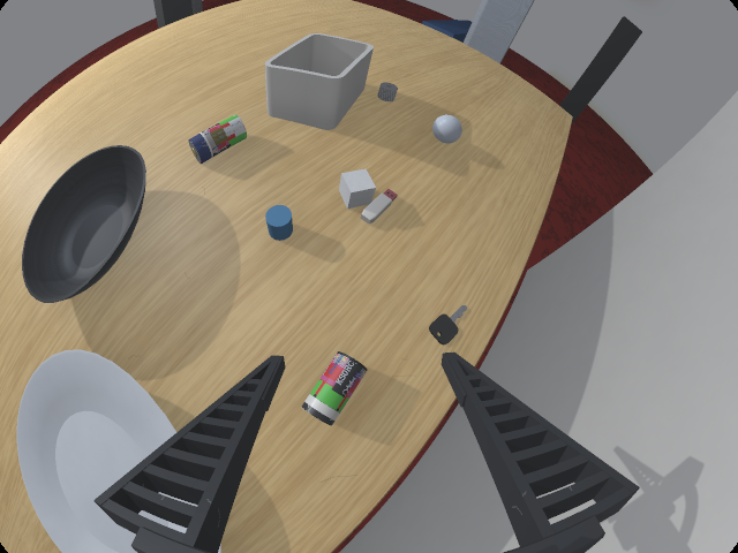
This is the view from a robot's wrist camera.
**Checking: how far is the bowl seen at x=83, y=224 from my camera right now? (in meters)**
0.202

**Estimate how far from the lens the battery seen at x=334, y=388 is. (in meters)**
0.182

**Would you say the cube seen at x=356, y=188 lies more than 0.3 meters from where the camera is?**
Nope

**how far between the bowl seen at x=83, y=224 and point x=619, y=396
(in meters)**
0.771

